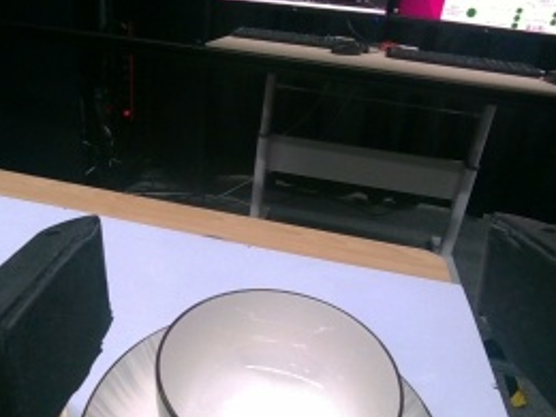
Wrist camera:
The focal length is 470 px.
Looking at the spot at [163, 385] and the spot at [552, 11], the one further back is the spot at [552, 11].
The range from the camera to the spot at [272, 319] is 0.26 m.
Weighing the spot at [336, 208] against the spot at [155, 336] for camera distance, the nearer is the spot at [155, 336].
